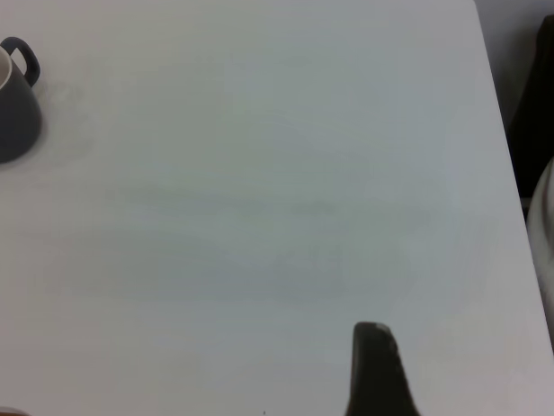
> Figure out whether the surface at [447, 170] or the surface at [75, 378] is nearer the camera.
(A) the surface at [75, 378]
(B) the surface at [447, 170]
A
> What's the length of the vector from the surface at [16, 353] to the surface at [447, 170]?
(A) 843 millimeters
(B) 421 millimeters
B
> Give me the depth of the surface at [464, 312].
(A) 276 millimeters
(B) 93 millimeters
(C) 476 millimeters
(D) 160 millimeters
C
